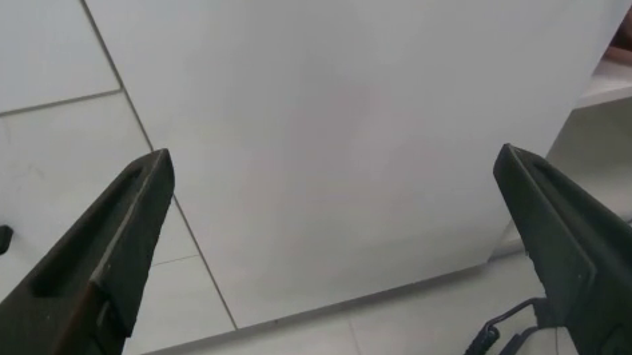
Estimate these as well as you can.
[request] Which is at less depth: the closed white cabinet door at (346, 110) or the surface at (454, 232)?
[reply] closed white cabinet door at (346, 110)
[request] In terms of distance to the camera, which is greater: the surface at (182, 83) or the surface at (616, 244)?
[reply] surface at (182, 83)
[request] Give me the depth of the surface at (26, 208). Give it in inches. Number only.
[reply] 13.1
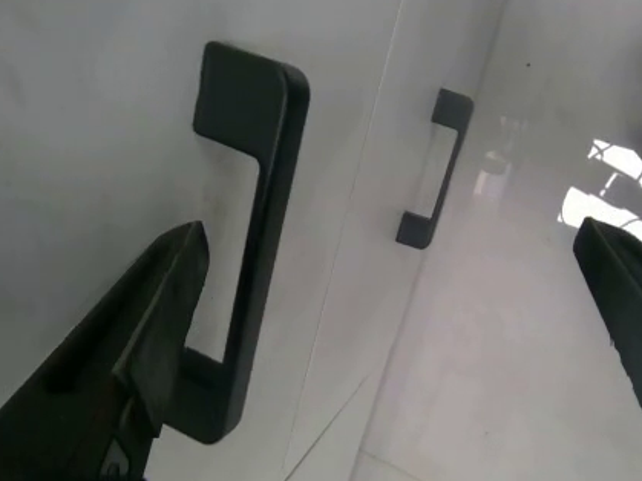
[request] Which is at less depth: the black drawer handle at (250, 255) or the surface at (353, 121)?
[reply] black drawer handle at (250, 255)
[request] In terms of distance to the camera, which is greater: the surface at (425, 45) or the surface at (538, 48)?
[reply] surface at (538, 48)
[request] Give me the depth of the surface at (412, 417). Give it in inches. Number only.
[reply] 23.7
